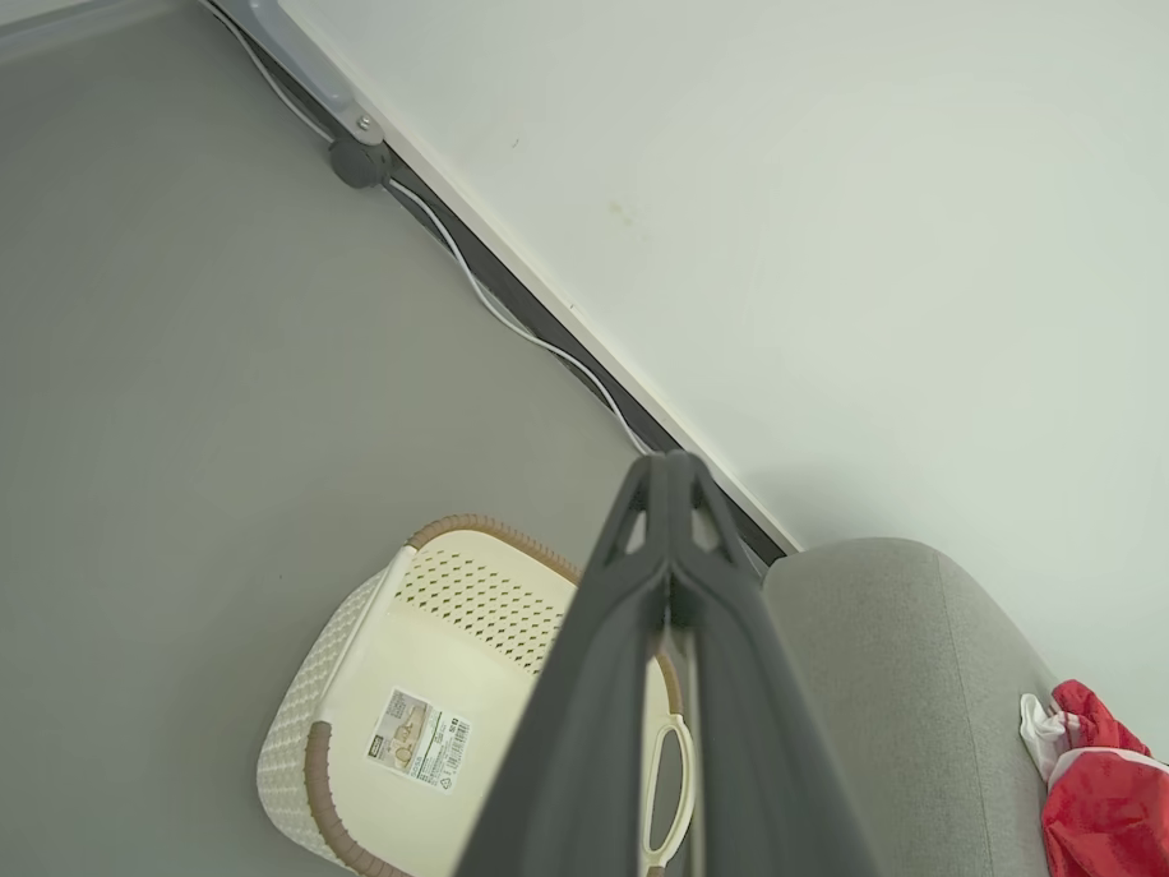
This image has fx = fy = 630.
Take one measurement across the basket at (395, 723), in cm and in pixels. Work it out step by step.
Real size ≈ 19.3 cm
Edges: (334, 862), (487, 518)
Size in pixels = √((487 - 334)² + (862 - 518)²) = 376 px
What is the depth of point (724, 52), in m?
0.490
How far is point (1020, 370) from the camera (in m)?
0.630
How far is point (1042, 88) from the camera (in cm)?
45.9
